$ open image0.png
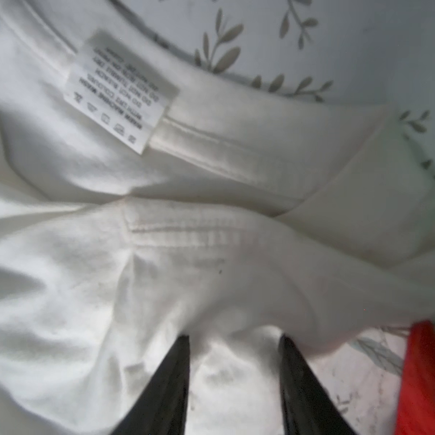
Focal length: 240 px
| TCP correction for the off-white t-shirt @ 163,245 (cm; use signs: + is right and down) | (-2.4, -3.9) |
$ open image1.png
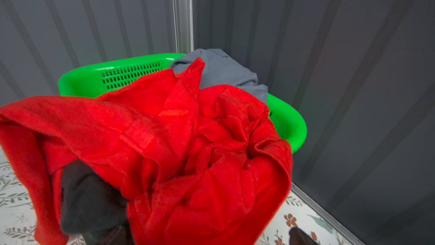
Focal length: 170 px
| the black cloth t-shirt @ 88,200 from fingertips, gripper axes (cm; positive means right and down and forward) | (-8.4, 0.0, 2.7) |
